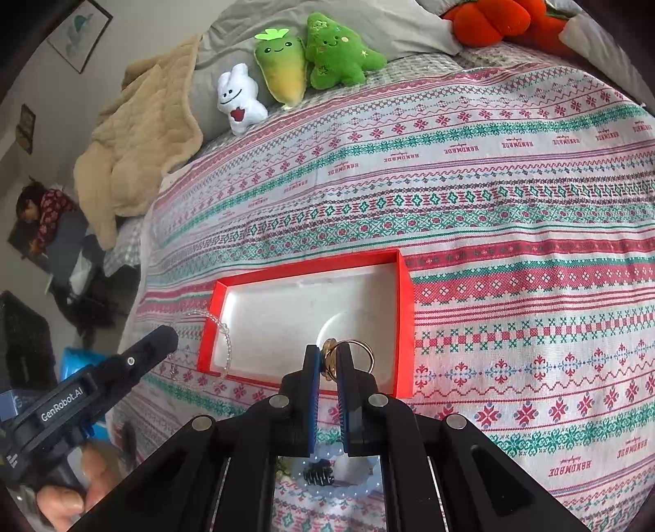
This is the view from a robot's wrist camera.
Compared with the beige blanket at (135, 143), is the spot at (441, 117) closer to the camera? (Y/N)
Y

Is the spot at (211, 286) or the spot at (448, 123) the nearer one? Use a full sentence.
Between the spot at (211, 286) and the spot at (448, 123), the one more in the foreground is the spot at (448, 123).

The spot at (154, 104) — depth? Use a full sentence.
The depth of the spot at (154, 104) is 570 mm.

Which sits further from the lens, the spot at (305, 145) or the spot at (247, 309)? Use a full sentence.
Between the spot at (247, 309) and the spot at (305, 145), the object deeper in the scene is the spot at (305, 145).

